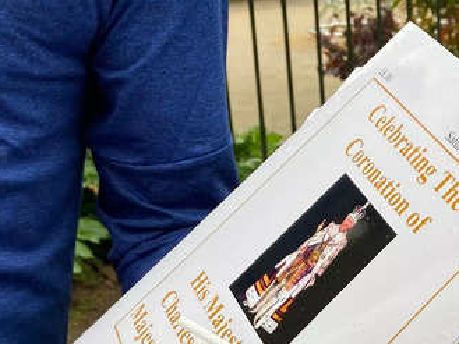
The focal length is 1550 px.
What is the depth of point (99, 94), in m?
0.662
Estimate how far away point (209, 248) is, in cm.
63.1
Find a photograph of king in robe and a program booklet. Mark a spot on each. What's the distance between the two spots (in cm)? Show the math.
Photograph of king in robe: at (310, 263), depth ≈ 60.5 cm
Program booklet: at (315, 297), depth ≈ 60.1 cm
Offset in the image plane ≈ 1.3 cm
Depth offset = 60.5 − 60.1 = 0.4 cm
Distance = √(offset in the image plane² + depth offset²) = √(1.3² + 0.4²) = 1.4 cm
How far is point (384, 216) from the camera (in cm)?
59.6
